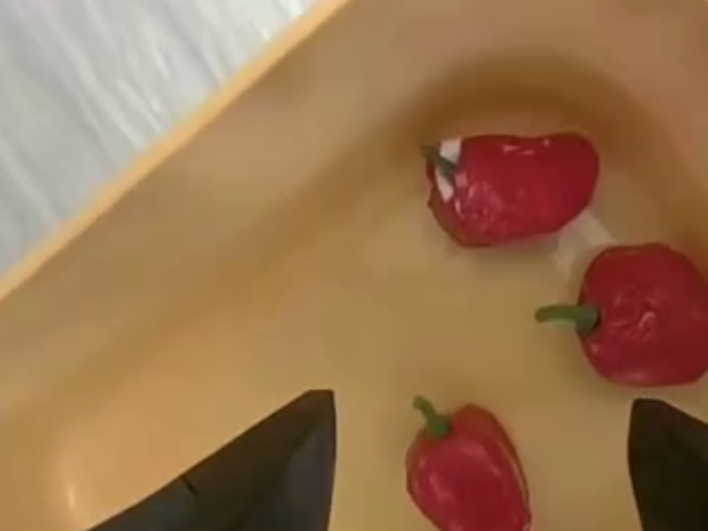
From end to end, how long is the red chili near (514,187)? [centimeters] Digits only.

3.7

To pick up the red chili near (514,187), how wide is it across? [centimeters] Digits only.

2.3

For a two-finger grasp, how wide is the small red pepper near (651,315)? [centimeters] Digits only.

3.7

